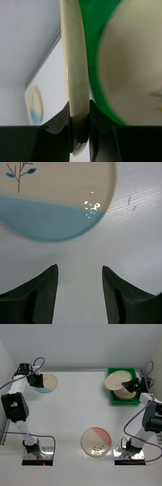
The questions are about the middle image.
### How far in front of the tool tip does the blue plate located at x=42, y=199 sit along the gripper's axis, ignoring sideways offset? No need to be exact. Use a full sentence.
The along-axis distance from the fingertips to the blue plate located at x=42, y=199 works out to 13 cm.

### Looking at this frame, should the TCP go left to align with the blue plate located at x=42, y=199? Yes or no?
yes

